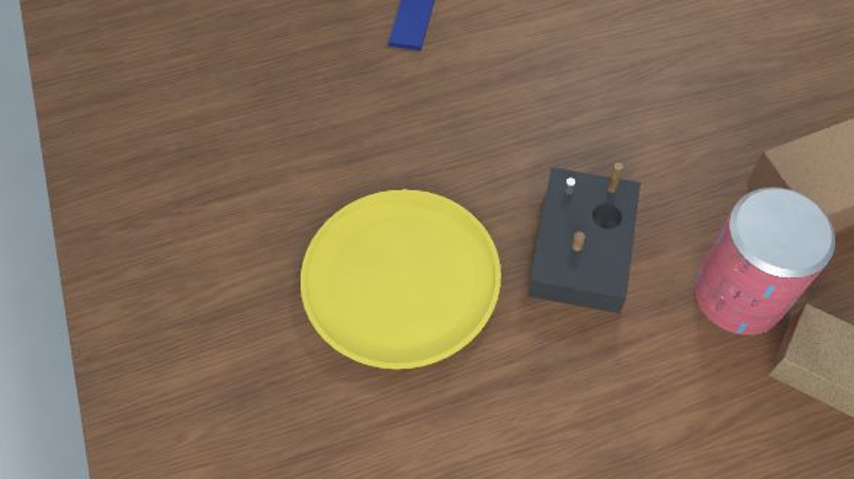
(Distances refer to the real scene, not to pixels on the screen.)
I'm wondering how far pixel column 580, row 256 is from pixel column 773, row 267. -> about 15 centimeters
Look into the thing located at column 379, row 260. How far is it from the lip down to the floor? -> about 1 centimeter
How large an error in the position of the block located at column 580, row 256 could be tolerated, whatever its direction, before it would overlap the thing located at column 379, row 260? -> about 2 centimeters
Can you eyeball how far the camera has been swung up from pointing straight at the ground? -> about 29 degrees
